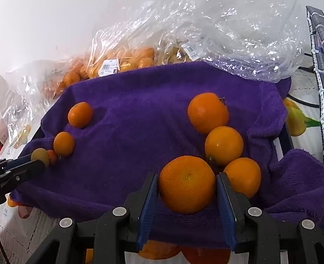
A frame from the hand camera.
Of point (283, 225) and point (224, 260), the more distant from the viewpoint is point (224, 260).
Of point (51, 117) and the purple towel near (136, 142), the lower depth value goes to the purple towel near (136, 142).
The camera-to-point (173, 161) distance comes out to 12 centimeters.
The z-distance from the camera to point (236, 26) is 22 centimeters.
